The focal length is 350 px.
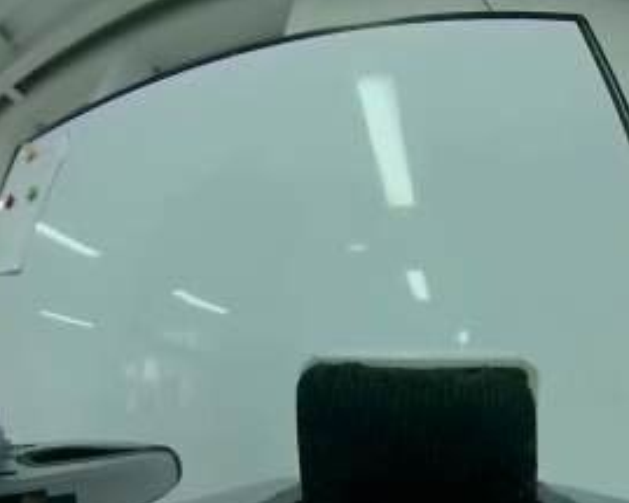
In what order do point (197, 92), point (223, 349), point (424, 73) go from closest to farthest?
point (223, 349) → point (424, 73) → point (197, 92)

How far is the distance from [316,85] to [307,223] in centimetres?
22.7

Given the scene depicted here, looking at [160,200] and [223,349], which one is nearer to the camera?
[223,349]

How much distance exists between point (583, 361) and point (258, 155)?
44.9 centimetres

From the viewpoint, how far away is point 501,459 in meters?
0.07

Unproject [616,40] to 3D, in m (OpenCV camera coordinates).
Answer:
(0.878, -0.722, 0.783)

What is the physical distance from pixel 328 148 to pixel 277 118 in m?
0.10

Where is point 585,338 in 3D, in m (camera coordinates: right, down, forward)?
(0.246, 0.077, 0.254)

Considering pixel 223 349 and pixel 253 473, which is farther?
pixel 223 349

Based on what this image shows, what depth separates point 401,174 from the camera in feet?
1.29

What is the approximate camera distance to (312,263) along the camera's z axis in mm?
385

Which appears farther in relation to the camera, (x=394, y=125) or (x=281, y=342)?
(x=394, y=125)

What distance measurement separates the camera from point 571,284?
0.28m

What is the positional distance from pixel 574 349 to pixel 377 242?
225mm

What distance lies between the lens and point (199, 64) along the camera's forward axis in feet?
2.07

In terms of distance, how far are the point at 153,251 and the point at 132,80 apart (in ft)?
4.72

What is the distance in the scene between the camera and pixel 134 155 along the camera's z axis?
22.81 inches

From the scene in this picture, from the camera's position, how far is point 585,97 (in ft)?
1.18

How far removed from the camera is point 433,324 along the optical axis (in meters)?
0.31

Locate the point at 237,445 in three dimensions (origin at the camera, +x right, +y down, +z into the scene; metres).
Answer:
(-0.086, 0.189, 0.334)

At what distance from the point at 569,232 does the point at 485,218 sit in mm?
91

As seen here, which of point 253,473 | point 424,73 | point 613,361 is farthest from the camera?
point 424,73

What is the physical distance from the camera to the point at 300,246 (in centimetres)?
39.8
